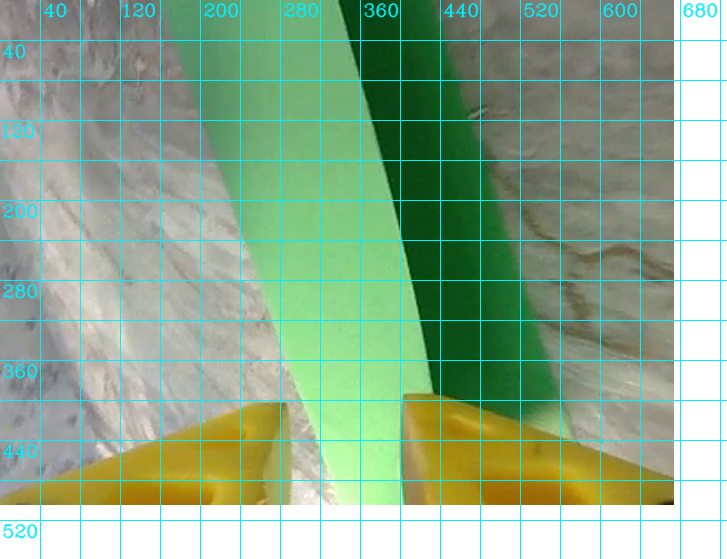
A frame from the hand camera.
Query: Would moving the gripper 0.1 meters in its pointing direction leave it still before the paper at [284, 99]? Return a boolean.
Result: False
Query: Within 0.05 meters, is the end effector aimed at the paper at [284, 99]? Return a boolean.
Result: True
